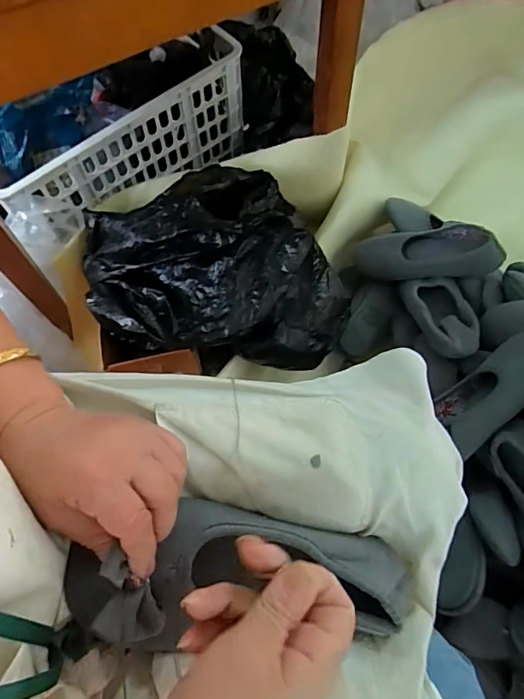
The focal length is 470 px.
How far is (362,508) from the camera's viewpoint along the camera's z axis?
1.129 ft

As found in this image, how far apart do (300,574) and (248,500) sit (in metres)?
0.09

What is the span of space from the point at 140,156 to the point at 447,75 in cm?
80.8

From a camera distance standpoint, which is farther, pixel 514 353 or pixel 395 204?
pixel 395 204

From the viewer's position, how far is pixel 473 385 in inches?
27.27

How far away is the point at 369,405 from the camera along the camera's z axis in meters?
0.38

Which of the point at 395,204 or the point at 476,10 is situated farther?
the point at 476,10

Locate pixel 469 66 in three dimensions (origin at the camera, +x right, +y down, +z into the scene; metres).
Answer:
(0.511, -0.698, 1.162)

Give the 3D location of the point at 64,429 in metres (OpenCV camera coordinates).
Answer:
(-0.123, 0.050, 0.295)

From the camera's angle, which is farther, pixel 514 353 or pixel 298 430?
pixel 514 353

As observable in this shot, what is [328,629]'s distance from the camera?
0.25m

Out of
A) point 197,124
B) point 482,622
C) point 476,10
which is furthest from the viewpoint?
point 476,10

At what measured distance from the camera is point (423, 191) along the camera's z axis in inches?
39.10

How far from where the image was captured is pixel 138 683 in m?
0.31

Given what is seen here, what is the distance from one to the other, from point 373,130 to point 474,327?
2.090ft

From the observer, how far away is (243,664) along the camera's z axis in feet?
0.72

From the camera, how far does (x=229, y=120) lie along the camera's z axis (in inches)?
36.42

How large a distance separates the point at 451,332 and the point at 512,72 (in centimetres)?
87.7

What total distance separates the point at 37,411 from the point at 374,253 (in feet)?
2.19

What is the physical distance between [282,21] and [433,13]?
0.37 metres

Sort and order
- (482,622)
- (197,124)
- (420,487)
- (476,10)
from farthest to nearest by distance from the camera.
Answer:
(476,10) > (197,124) > (482,622) > (420,487)

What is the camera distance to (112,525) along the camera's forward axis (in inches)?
10.51

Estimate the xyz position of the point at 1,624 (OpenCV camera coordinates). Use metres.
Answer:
(-0.123, 0.130, 0.223)
